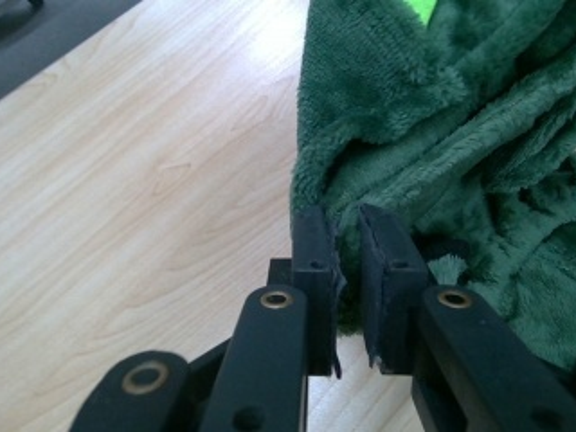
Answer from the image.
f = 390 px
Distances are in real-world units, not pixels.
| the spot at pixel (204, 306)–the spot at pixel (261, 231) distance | 54 millimeters. |
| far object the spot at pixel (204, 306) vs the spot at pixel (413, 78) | The spot at pixel (204, 306). |
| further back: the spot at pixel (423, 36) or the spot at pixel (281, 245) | The spot at pixel (281, 245). |
